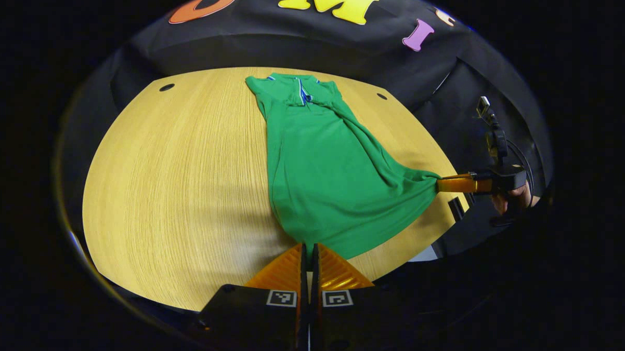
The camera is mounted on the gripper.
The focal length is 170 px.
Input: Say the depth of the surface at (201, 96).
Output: ~0.300 metres
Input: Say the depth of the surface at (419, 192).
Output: ~0.274 metres
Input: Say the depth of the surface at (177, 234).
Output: ~0.146 metres
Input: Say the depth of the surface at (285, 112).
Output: ~0.323 metres
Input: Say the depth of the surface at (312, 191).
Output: ~0.235 metres
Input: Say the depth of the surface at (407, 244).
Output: ~0.229 metres
